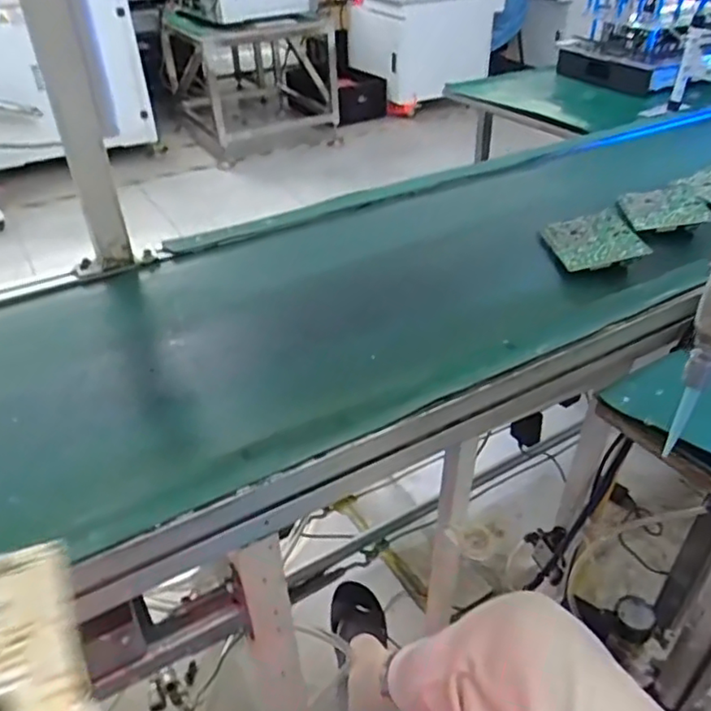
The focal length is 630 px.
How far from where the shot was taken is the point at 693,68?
1.330 meters

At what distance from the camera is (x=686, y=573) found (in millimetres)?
759

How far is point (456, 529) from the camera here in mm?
715

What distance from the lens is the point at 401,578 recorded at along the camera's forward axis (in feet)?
4.292

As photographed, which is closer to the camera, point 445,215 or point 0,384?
point 0,384

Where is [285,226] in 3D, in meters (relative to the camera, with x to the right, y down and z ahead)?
(-0.099, -0.184, 0.897)

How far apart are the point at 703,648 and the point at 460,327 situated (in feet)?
1.276

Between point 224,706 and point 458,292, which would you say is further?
point 224,706

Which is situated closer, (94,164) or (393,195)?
(94,164)

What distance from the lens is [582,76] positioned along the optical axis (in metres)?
1.666

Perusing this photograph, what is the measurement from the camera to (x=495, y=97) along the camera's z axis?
1.645 meters

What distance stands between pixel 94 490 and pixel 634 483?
130.4 cm

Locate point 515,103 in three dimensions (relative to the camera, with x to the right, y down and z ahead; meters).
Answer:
(0.397, -0.624, 1.559)

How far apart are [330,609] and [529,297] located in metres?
0.618

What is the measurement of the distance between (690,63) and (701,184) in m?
0.547

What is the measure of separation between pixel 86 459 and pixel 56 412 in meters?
0.071

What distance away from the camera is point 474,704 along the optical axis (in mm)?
577

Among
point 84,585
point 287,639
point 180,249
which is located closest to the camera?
point 84,585

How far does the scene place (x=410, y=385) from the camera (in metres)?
0.590

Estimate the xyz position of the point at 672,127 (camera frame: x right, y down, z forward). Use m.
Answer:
(0.628, -0.452, 1.240)

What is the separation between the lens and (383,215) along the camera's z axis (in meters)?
0.937

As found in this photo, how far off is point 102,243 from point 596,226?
63.7 centimetres

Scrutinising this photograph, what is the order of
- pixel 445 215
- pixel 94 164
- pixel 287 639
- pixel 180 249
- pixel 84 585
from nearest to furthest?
pixel 84 585 → pixel 287 639 → pixel 94 164 → pixel 180 249 → pixel 445 215
